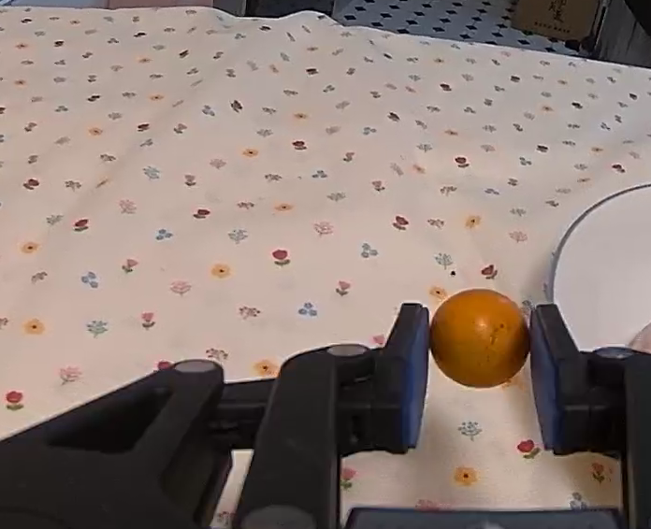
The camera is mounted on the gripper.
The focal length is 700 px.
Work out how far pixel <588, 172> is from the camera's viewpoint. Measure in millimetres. It's 357 millimetres away.
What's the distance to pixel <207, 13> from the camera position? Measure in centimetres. Approximately 45.7 centimetres.
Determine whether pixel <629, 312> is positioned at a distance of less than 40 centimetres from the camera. Yes.
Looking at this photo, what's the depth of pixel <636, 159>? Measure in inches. It's 14.5 inches away.
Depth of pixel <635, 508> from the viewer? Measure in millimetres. 63 millimetres from the camera.
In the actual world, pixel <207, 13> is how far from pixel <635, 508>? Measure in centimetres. ~45.5 centimetres
